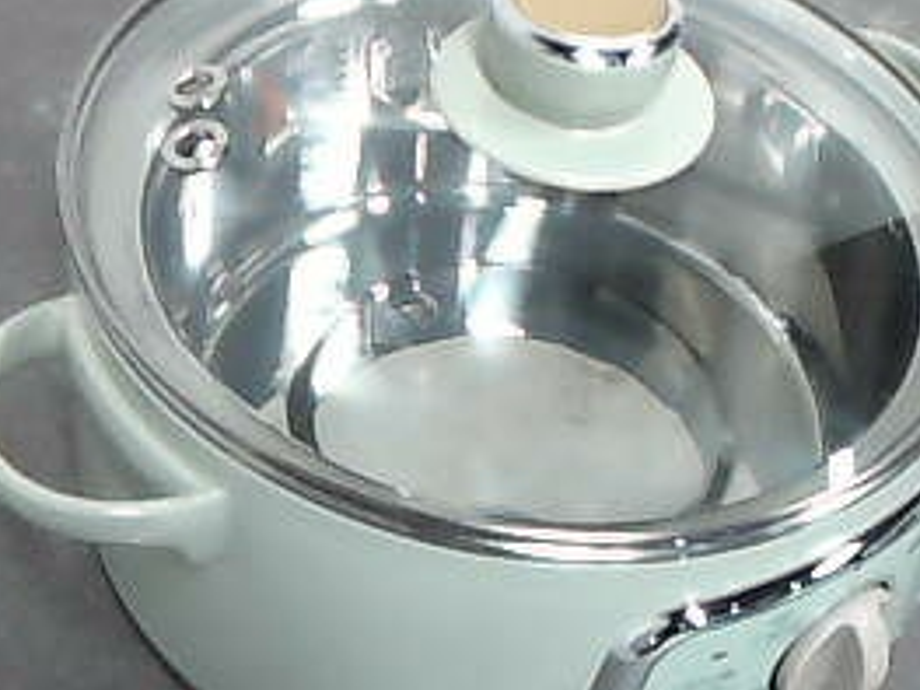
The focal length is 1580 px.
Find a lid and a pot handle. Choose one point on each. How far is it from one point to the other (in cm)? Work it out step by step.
Lid: at (599, 292), depth ≈ 52.1 cm
Pot handle: at (190, 520), depth ≈ 35.1 cm
Difference in the image plane ≈ 10.8 cm
Depth difference = 52.1 - 35.1 = 17.0 cm
Straight-line distance = sqrt(difference in the image plane^2 + depth difference^2) = sqrt(10.8^2 + 17.0^2) = 20.1 cm
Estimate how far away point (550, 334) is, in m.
0.525
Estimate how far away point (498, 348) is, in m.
0.520
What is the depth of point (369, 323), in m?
0.498
